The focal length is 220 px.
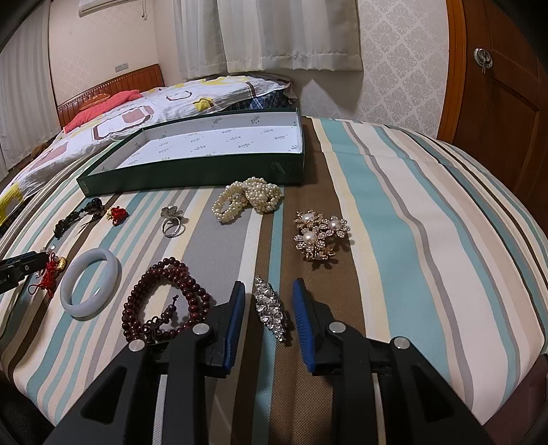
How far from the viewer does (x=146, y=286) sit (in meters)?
0.126

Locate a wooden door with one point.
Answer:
(503, 99)

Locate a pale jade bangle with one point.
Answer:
(91, 282)

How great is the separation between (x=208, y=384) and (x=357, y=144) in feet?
1.116

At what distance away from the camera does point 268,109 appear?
0.352 metres

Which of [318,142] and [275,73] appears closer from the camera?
[318,142]

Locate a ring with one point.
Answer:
[172,221]

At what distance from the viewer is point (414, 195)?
203mm

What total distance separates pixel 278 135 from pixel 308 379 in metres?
0.331

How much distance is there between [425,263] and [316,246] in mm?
90

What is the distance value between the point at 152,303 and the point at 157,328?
25 mm

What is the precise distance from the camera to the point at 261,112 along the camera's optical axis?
1.166ft

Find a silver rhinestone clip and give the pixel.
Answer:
[272,312]

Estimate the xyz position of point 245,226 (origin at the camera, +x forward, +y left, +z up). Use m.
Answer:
(0.173, 0.023, -0.003)

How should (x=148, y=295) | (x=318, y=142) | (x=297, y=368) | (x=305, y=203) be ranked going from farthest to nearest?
1. (x=318, y=142)
2. (x=305, y=203)
3. (x=148, y=295)
4. (x=297, y=368)

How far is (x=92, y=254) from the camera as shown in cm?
14.5

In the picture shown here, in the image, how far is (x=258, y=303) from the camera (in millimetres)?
116

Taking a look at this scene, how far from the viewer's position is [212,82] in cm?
93.0

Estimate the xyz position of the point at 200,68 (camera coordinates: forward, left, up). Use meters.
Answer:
(1.143, 0.486, 1.072)

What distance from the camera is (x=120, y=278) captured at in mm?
134

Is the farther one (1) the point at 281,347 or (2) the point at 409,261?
(2) the point at 409,261
